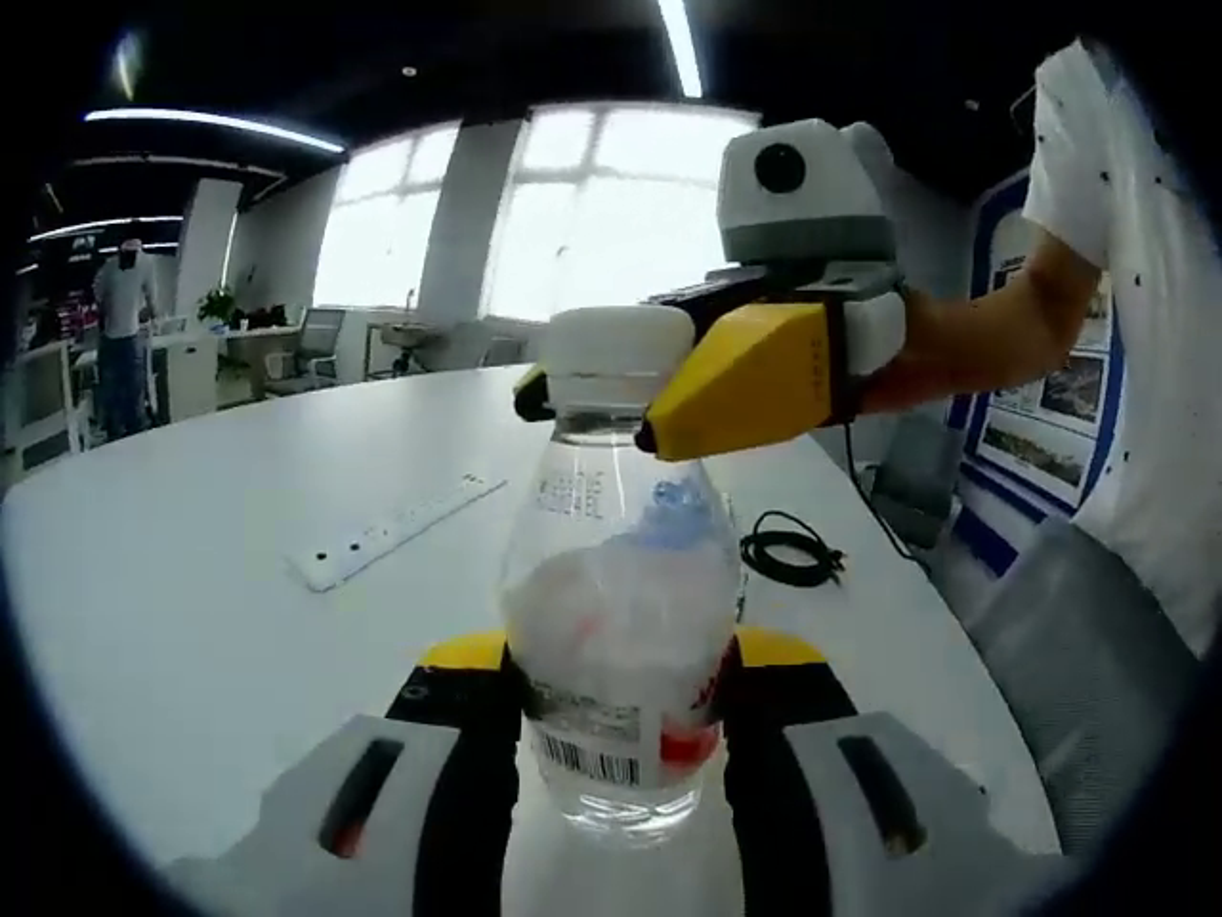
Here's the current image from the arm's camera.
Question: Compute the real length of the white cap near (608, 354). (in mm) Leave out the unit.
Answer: 29

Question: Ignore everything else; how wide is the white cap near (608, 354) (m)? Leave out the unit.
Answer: 0.020

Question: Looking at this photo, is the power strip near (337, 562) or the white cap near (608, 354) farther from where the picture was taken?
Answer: power strip

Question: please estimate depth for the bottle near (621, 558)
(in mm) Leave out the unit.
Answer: 73

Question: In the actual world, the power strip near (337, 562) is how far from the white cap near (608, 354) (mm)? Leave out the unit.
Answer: 311

